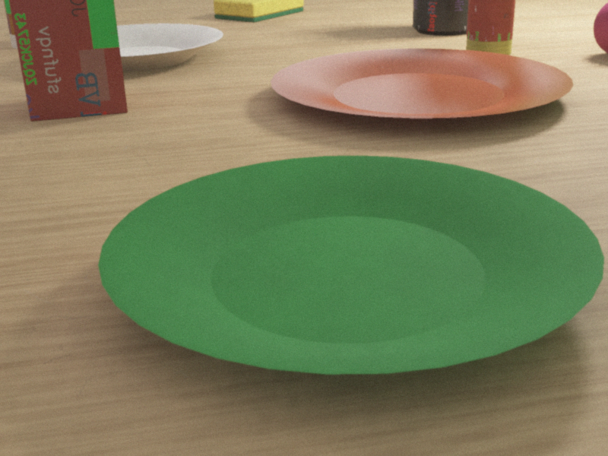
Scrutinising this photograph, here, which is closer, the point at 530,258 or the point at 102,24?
the point at 530,258

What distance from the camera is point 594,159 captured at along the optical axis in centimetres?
47.1

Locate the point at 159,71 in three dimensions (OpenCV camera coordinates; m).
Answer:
(-0.139, -0.152, 0.738)

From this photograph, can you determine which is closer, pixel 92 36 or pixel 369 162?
pixel 369 162

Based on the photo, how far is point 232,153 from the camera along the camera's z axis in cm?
50.3

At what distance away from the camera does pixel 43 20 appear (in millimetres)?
559

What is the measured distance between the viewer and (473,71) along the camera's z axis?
66.8 cm

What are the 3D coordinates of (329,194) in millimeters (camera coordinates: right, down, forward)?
(13, -17, 403)

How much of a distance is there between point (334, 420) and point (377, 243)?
0.127m

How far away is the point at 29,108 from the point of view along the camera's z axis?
0.581m

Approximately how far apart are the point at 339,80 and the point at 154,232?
1.136ft

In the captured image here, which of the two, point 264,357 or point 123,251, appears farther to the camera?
point 123,251

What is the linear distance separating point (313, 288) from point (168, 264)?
0.064 m

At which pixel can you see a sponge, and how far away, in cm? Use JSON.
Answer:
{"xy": [255, 9], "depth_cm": 98.1}

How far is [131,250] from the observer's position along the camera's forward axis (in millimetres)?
329

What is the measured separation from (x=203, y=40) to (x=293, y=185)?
1.469ft

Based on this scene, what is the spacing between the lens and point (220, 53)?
808 mm

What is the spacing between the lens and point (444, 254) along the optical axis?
1.143 ft
